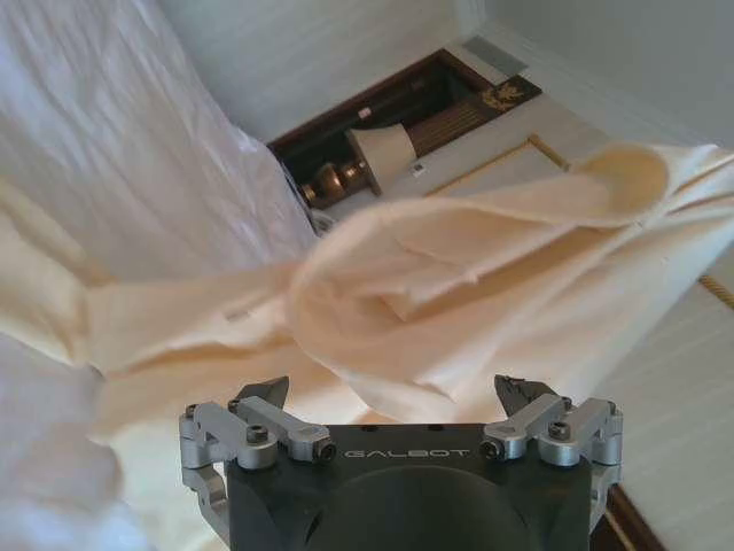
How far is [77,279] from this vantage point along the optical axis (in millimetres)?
416

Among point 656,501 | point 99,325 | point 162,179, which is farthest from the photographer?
point 656,501

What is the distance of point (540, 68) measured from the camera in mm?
3015

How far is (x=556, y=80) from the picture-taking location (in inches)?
113.49

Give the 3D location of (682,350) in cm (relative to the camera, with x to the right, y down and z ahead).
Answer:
(117.7, 26.3, 168.4)

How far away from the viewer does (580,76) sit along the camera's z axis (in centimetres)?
279.4

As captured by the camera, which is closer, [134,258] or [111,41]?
[134,258]

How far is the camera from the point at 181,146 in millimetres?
900

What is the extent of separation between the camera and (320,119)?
365.3 centimetres

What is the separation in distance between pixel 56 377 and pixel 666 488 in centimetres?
175.1

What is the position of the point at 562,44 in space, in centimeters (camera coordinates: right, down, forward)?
(122.3, -149.8, 284.5)

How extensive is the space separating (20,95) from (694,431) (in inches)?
76.40

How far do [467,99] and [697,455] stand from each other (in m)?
2.468

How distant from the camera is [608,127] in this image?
2480mm

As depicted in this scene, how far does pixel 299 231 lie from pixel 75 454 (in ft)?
3.851

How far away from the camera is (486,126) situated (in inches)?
113.66

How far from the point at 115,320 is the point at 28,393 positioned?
0.259ft

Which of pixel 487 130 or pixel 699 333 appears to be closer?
pixel 699 333

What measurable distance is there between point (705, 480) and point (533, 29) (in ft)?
9.369

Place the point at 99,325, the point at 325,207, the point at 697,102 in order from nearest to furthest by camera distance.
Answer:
1. the point at 99,325
2. the point at 697,102
3. the point at 325,207

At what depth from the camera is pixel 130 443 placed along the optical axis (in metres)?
0.306

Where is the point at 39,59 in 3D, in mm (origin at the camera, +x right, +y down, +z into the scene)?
(-386, -259, 525)

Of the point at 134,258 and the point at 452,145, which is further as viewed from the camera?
the point at 452,145
